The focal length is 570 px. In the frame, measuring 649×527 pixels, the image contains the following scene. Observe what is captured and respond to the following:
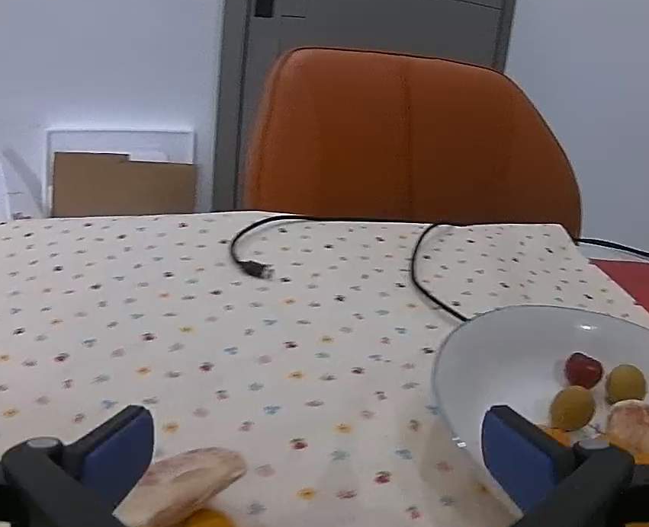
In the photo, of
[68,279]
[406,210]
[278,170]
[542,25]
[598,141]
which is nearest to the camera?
[68,279]

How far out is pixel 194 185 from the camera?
1.619 meters

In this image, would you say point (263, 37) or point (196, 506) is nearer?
point (196, 506)

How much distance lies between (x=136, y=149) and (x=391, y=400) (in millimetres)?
1478

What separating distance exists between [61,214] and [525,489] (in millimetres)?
1708

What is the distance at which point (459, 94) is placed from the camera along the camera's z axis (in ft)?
2.318

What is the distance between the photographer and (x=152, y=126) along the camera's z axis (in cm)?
160.5

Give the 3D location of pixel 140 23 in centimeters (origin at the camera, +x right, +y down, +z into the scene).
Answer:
(-52.5, -69.2, 146.4)

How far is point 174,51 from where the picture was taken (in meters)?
1.521

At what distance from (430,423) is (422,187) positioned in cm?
46.5

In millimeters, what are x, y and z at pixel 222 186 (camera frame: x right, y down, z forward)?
(-309, -235, 1692)

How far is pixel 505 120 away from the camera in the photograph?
0.713 meters

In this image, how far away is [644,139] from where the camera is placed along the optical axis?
108.0 cm

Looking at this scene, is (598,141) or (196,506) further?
(598,141)

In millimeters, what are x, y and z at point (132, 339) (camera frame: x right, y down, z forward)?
(-117, 46, 331)

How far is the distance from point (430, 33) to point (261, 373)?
1.545 metres

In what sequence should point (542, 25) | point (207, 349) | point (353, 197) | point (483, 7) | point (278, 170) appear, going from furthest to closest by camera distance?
point (483, 7) → point (542, 25) → point (353, 197) → point (278, 170) → point (207, 349)

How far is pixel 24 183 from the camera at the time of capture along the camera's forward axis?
148.0 cm

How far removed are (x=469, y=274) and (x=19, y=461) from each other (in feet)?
1.371

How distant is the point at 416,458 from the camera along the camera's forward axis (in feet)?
0.872

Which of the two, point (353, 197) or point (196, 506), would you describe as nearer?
point (196, 506)

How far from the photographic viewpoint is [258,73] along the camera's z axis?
1581 mm

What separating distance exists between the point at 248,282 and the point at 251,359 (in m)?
0.097
